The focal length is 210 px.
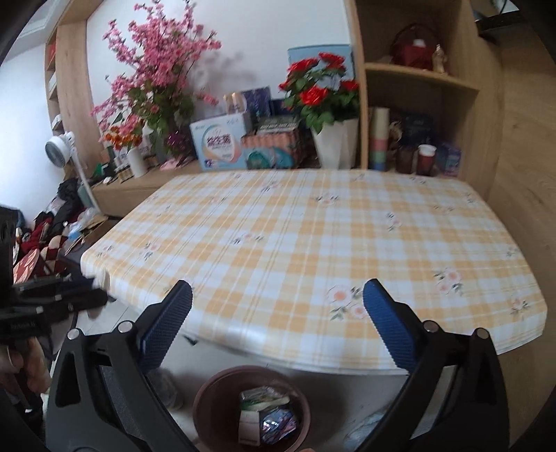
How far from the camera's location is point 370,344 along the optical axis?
0.227 meters

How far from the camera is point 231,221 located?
1.654 ft

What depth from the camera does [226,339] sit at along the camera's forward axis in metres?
0.270

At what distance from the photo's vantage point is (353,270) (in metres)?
0.335

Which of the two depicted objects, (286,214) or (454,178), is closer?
(286,214)

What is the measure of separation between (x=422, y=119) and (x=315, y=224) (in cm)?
75.0

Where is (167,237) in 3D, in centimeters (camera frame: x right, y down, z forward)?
(-27.7, 3.8, 48.2)

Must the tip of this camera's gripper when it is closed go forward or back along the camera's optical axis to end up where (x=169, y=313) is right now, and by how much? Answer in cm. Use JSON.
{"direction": "back", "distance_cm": 4.5}

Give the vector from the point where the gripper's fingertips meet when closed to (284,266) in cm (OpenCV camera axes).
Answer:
(0.9, 3.9, 23.6)

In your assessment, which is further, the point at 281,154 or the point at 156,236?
the point at 281,154

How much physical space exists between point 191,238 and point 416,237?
490 millimetres

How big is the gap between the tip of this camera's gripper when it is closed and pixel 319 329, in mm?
177

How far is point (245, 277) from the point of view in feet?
1.160

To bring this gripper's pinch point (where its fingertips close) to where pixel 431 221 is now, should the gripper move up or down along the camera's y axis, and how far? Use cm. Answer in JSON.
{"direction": "up", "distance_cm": 4.0}

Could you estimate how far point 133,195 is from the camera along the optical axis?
1077 mm

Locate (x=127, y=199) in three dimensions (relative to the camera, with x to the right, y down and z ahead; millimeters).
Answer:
(-974, -151, 1124)

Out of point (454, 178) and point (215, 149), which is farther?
point (215, 149)

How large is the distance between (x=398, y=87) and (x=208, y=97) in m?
0.904

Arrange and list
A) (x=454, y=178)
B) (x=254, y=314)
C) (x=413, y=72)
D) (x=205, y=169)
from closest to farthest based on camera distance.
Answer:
(x=254, y=314)
(x=413, y=72)
(x=454, y=178)
(x=205, y=169)

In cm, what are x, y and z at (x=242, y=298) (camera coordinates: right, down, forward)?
(-5.6, 11.8, 31.8)

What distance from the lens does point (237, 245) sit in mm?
429

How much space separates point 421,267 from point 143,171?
1.485m

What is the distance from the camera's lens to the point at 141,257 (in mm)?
428

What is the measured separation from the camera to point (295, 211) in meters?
0.504

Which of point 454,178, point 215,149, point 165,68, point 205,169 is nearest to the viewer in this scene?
point 165,68

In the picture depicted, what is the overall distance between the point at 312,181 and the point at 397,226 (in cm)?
29.6

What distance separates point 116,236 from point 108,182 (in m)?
1.184
